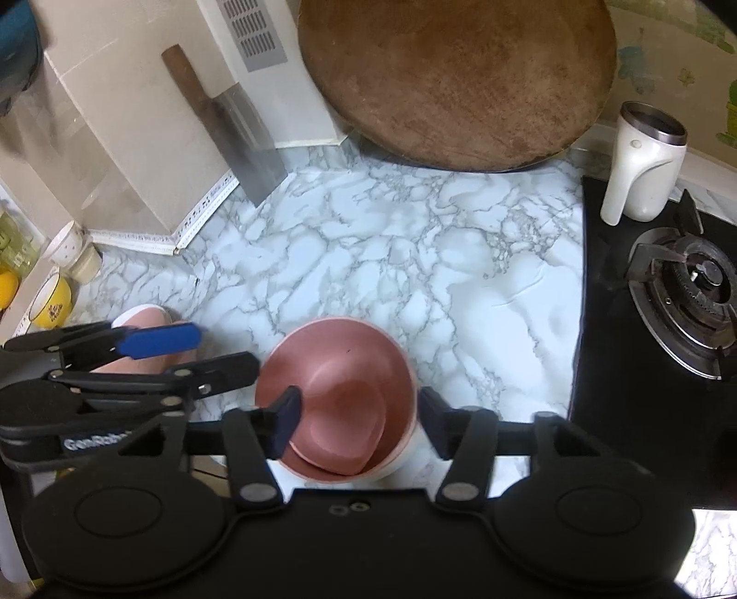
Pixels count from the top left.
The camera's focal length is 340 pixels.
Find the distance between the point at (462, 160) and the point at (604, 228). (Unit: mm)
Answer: 211 mm
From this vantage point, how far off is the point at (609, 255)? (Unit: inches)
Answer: 12.0 in
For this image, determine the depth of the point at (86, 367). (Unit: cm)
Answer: 13.9 cm
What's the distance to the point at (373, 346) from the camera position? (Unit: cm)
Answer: 23.5 cm
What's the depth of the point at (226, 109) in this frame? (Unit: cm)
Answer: 40.9 cm
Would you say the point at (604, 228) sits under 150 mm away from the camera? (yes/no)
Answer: No
